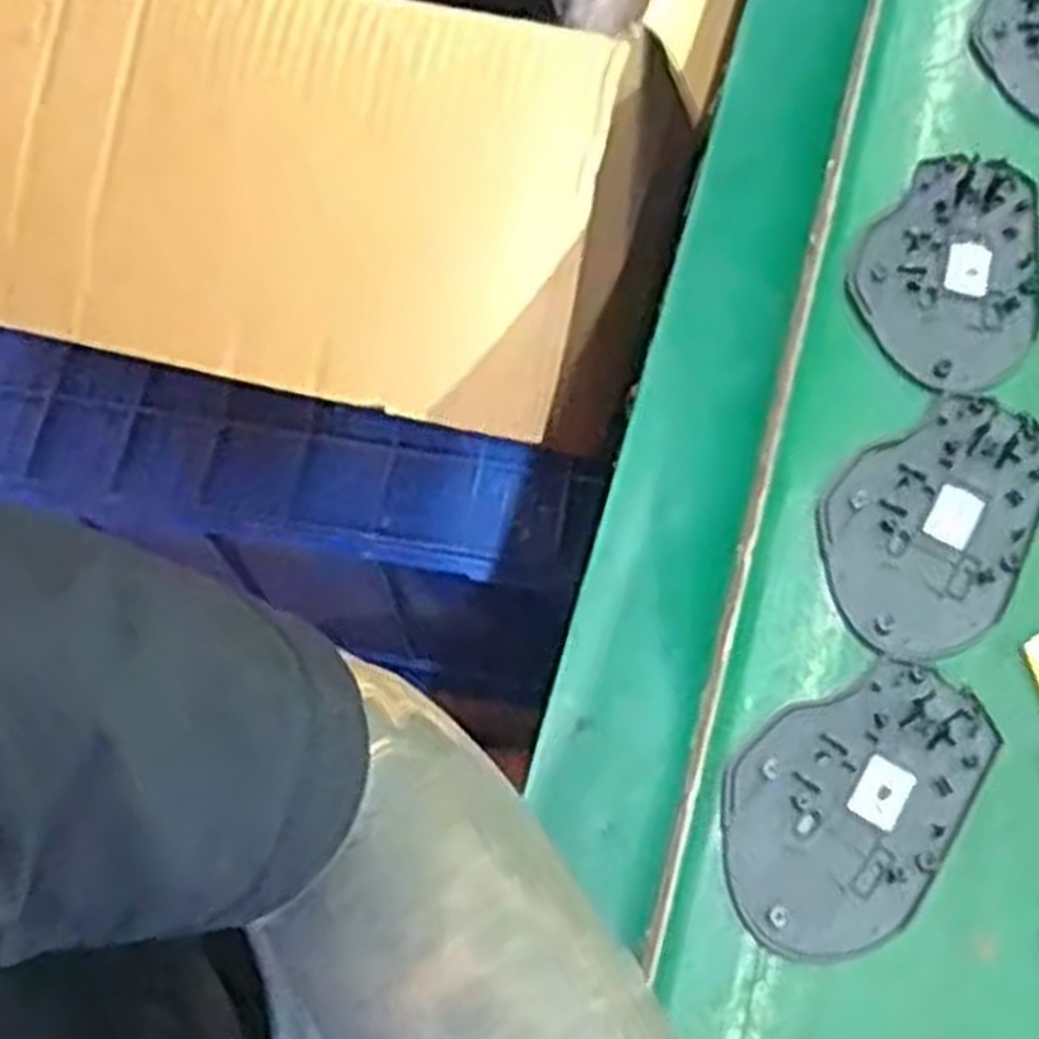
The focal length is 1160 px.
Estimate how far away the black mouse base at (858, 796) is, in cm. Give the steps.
Endpoints: (876, 666), (874, 950)
Physical size ≈ 9.6 cm
Size in pixels = √((876 - 874)² + (950 - 666)²) = 284 px
Distance = focal length × physical size / size in pixels = 1160 × 9.6 / 284 = 39.2 cm
